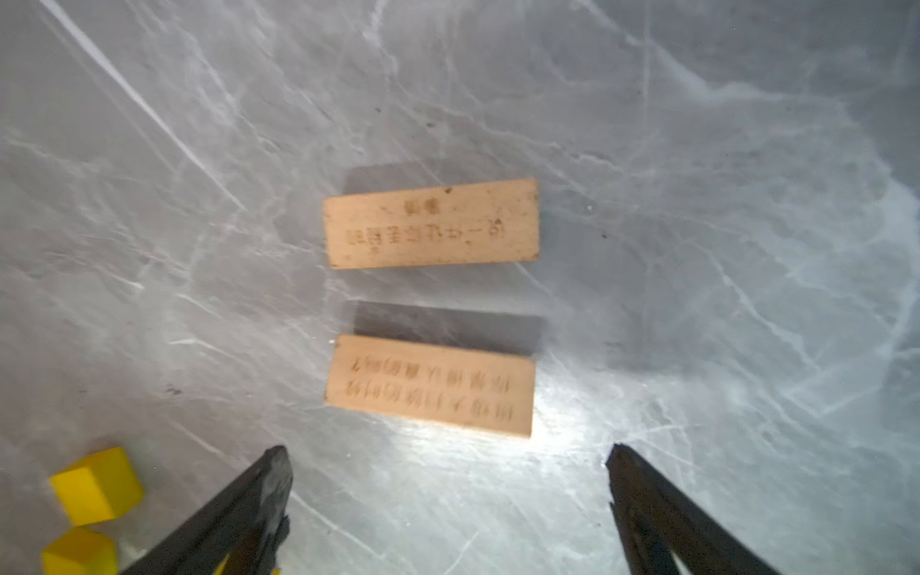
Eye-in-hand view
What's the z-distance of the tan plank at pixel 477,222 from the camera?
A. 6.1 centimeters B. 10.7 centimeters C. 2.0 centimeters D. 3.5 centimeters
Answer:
B
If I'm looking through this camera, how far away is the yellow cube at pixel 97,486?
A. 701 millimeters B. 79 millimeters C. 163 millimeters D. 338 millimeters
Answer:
C
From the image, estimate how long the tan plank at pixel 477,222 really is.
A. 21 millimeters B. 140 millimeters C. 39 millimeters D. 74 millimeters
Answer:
D
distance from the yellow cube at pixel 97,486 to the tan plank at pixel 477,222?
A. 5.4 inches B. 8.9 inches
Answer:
B
